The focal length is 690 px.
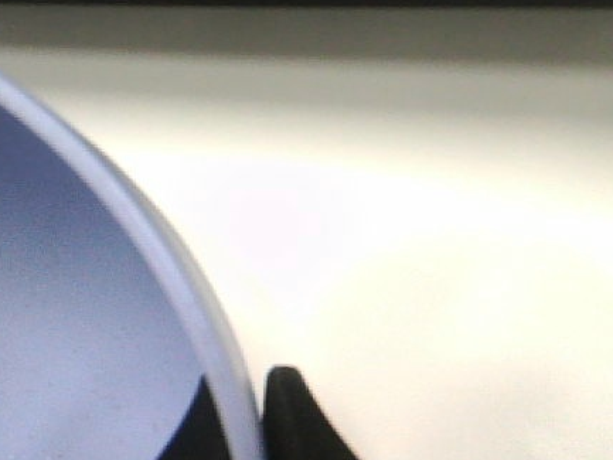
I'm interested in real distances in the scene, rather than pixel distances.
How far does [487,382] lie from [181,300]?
257 mm

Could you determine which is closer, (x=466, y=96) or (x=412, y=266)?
(x=466, y=96)

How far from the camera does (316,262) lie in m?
0.350

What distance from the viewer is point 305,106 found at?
1.067 feet

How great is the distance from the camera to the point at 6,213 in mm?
132

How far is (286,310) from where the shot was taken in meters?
0.363

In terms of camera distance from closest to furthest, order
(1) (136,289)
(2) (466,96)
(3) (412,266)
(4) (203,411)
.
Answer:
(4) (203,411), (1) (136,289), (2) (466,96), (3) (412,266)

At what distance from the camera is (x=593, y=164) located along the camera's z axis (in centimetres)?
30.3

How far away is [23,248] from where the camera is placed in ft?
0.438

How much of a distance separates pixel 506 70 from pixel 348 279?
0.121m

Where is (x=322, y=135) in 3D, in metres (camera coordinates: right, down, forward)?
(0.007, -0.045, 0.328)

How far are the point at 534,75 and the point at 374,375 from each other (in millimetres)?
165

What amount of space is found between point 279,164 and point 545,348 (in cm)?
15.2

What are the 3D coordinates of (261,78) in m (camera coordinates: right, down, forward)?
(-0.021, -0.071, 0.326)

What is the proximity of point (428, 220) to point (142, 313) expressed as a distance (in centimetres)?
21.6

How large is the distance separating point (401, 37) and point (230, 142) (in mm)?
95

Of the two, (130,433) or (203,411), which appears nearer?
(203,411)

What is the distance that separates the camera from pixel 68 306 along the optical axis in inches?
5.31

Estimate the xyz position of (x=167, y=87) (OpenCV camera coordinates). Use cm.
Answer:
(-6.9, -7.1, 33.9)

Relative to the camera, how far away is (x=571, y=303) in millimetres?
325

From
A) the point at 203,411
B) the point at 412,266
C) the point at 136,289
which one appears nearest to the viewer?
the point at 203,411

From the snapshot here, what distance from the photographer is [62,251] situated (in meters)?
0.132

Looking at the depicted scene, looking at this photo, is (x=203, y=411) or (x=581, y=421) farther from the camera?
(x=581, y=421)
